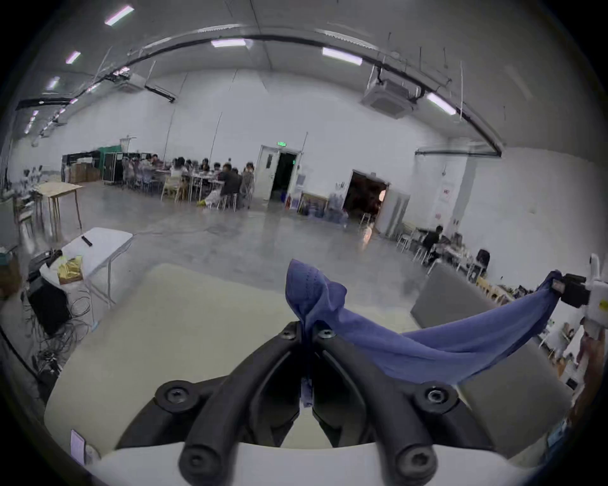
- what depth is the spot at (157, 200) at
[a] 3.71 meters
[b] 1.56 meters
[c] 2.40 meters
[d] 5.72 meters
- a
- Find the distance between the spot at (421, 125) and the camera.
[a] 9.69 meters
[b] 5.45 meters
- b
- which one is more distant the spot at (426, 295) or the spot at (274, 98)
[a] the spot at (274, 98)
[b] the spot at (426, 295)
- a
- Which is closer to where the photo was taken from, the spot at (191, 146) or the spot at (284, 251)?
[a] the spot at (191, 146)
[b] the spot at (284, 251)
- b
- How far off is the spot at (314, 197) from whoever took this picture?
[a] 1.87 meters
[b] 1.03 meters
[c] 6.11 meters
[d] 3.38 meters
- c
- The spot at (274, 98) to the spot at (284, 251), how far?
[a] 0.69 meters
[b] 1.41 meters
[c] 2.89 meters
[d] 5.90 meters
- d
